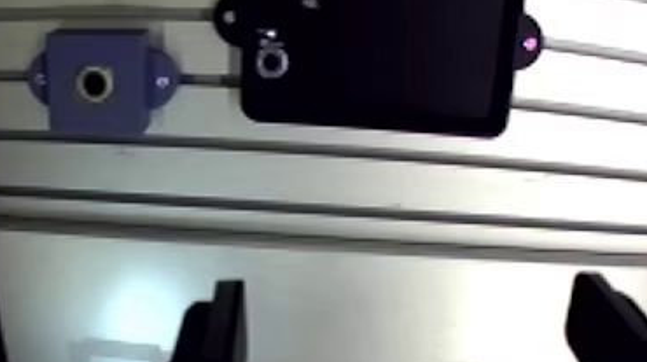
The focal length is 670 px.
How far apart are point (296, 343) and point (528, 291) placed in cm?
20.7

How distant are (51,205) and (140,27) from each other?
171 mm

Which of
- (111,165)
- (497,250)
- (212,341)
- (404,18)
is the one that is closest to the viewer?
(212,341)

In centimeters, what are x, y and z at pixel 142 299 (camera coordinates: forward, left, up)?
(55.1, 15.4, -10.1)

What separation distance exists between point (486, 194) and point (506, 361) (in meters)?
0.164

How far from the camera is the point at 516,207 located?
54.0cm

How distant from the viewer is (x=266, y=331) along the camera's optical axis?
0.565 metres

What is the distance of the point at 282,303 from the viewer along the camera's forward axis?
55.6cm

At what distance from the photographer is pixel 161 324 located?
56.1cm

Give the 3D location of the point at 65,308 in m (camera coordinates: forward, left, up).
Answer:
(0.553, 0.227, -0.111)

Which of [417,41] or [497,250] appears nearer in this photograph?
[417,41]

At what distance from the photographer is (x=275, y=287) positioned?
550 mm

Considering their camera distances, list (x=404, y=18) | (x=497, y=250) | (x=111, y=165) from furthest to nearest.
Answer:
(x=497, y=250), (x=111, y=165), (x=404, y=18)

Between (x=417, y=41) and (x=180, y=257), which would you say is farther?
(x=180, y=257)

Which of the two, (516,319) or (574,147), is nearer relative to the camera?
(574,147)

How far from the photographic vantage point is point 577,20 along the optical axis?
0.482m

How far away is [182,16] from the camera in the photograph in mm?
484

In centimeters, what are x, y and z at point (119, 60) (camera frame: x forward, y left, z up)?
(46.4, 14.6, 8.8)

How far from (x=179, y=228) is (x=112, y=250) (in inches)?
2.32

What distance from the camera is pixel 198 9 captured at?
482 mm

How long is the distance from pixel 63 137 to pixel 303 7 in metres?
0.218

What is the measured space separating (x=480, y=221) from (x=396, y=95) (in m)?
0.132

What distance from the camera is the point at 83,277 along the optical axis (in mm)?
542
